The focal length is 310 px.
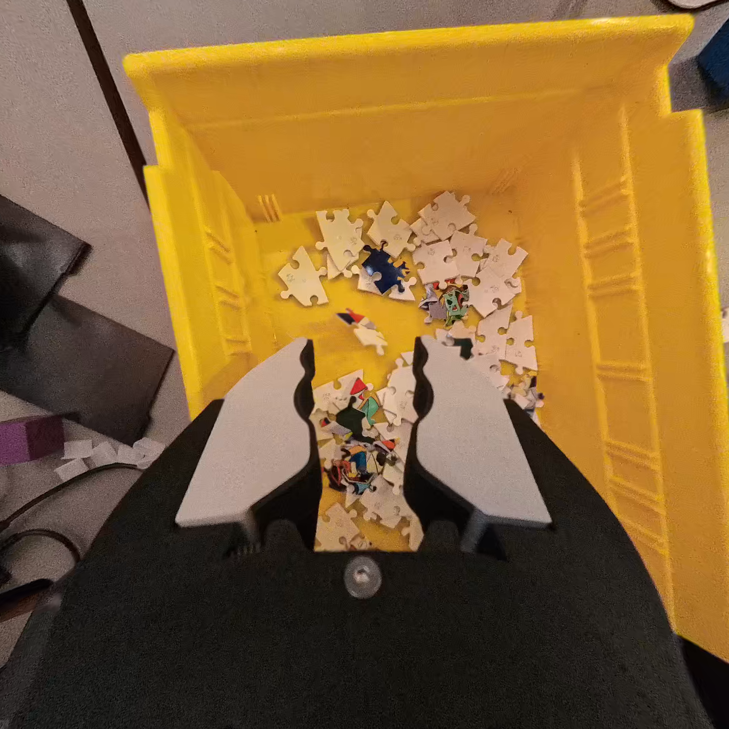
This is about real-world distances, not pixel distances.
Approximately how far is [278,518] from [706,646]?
0.773ft

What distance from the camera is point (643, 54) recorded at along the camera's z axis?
0.124 m

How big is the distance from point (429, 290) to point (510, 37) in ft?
0.395

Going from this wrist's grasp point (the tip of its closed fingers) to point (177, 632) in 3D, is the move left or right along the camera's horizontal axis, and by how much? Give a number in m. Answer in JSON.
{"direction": "left", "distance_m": 0.027}

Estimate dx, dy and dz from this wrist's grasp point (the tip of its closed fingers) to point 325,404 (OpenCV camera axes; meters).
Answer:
(-0.027, 0.038, 0.066)

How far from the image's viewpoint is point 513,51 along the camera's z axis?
115 mm

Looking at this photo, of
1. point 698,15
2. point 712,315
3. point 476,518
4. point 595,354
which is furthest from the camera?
point 698,15

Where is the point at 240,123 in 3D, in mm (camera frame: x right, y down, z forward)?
(-52, -101, 128)

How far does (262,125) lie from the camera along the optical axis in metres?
0.131

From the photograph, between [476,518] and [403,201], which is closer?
[476,518]

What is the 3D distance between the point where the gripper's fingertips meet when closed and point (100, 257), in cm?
19.8

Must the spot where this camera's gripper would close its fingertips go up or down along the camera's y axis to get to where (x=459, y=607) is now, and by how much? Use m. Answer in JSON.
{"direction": "down", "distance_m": 0.046}

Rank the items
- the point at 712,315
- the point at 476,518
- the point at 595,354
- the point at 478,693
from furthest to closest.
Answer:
the point at 595,354 > the point at 712,315 > the point at 476,518 > the point at 478,693

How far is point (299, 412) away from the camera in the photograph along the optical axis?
0.310 feet

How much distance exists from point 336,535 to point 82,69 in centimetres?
34.5

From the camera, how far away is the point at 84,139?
7.74 inches

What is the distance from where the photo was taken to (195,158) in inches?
5.25

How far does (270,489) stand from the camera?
66 millimetres

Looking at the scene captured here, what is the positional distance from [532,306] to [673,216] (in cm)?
8.8

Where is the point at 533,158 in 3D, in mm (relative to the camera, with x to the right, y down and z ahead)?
(100, -121, 180)

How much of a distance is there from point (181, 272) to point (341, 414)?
0.128 m

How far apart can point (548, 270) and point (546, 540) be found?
7.53 inches

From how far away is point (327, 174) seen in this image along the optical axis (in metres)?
0.173

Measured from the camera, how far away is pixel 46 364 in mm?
205

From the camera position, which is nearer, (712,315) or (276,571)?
(276,571)

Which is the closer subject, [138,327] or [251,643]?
[251,643]

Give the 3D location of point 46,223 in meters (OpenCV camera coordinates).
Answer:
(-0.207, -0.092, 0.199)
